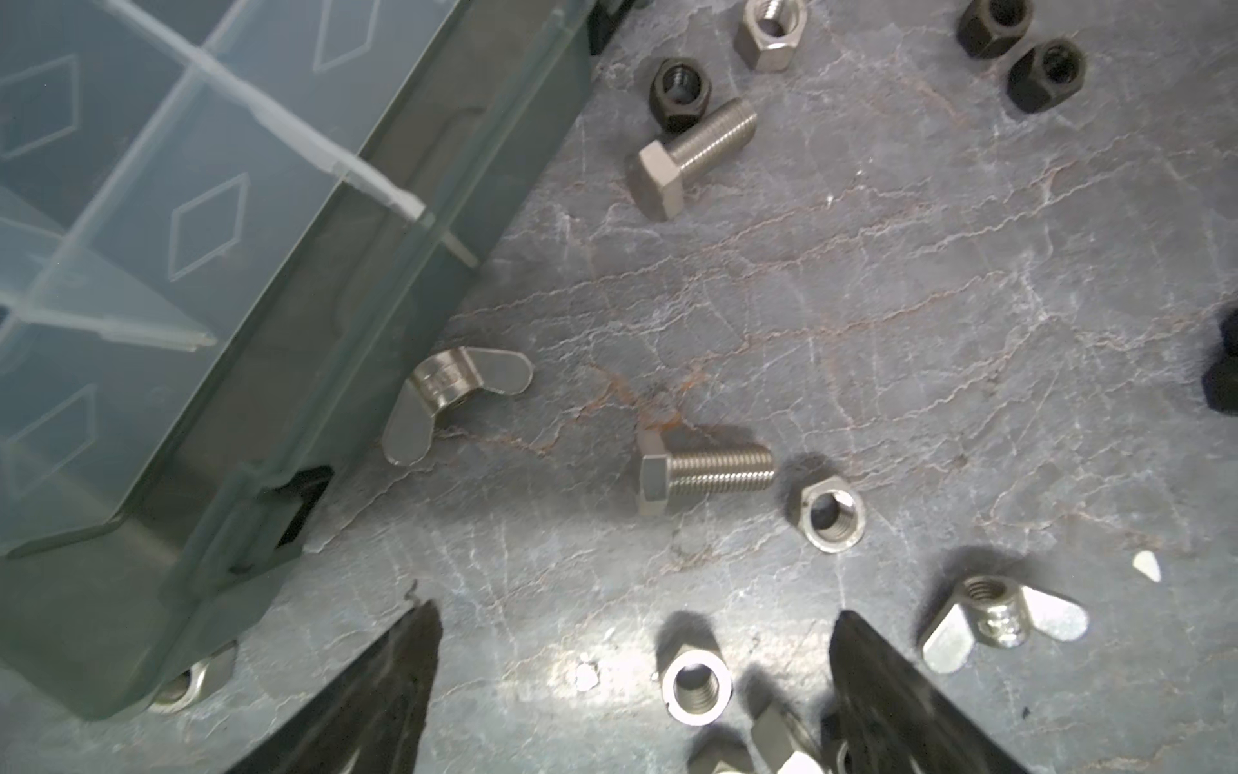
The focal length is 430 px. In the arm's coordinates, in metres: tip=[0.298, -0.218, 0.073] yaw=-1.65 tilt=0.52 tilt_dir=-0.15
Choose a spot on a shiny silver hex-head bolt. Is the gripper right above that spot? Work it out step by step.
Shiny silver hex-head bolt: pixel (703, 473)
Going straight down, the gripper lands at: (621, 538)
Offset right in the picture ≈ 0.028 m
Offset up in the picture ≈ 0.024 m
Picture right, in the arm's axes = (cos(yaw), sin(yaw)) = (cos(-1.65), sin(-1.65)) = (-0.079, -0.997)
Picture up, in the arm's axes = (-sin(yaw), cos(yaw)) = (0.997, -0.079)
Move = offset right * picture right + offset up * picture up = 0.028 * (-0.079, -0.997) + 0.024 * (0.997, -0.079) = (0.022, -0.030) m
Target = tip + move = (0.298, -0.218) + (0.022, -0.030) = (0.320, -0.248) m
Distance to move = sqrt(0.022^2 + (-0.030)^2) = 0.037 m
Lined up (within 0.02 m)? 0.037 >= 0.02, so no
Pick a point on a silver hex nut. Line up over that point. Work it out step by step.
Silver hex nut: pixel (832, 513)
Going straight down, the gripper lands at: (621, 538)
Offset right in the picture ≈ 0.080 m
Offset up in the picture ≈ 0.007 m
Picture right, in the arm's axes = (cos(yaw), sin(yaw)) = (cos(-1.65), sin(-1.65)) = (-0.079, -0.997)
Picture up, in the arm's axes = (-sin(yaw), cos(yaw)) = (0.997, -0.079)
Move = offset right * picture right + offset up * picture up = 0.080 * (-0.079, -0.997) + 0.007 * (0.997, -0.079) = (0.001, -0.080) m
Target = tip + move = (0.298, -0.218) + (0.001, -0.080) = (0.299, -0.298) m
Distance to move = sqrt(0.001^2 + (-0.080)^2) = 0.080 m
Lined up to begin with (within 0.02 m)? 0.080 >= 0.02, so no
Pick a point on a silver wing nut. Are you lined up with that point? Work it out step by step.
Silver wing nut: pixel (445, 373)
Going straight down, the gripper lands at: (621, 538)
Offset right in the picture ≈ -0.061 m
Offset up in the picture ≈ 0.057 m
Picture right, in the arm's axes = (cos(yaw), sin(yaw)) = (cos(-1.65), sin(-1.65)) = (-0.079, -0.997)
Picture up, in the arm's axes = (-sin(yaw), cos(yaw)) = (0.997, -0.079)
Move = offset right * picture right + offset up * picture up = -0.061 * (-0.079, -0.997) + 0.057 * (0.997, -0.079) = (0.062, 0.056) m
Target = tip + move = (0.298, -0.218) + (0.062, 0.056) = (0.360, -0.162) m
Distance to move = sqrt(0.062^2 + 0.056^2) = 0.084 m
Lined up (within 0.02 m)? 0.084 >= 0.02, so no
